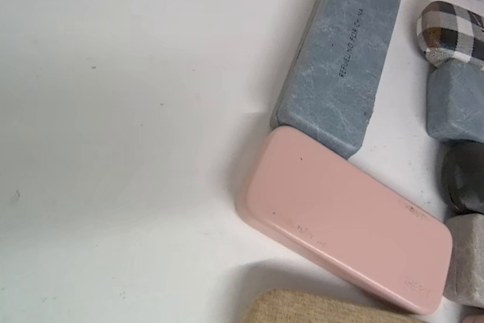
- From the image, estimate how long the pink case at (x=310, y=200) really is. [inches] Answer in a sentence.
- The estimated length of the pink case at (x=310, y=200) is 6.4 in.
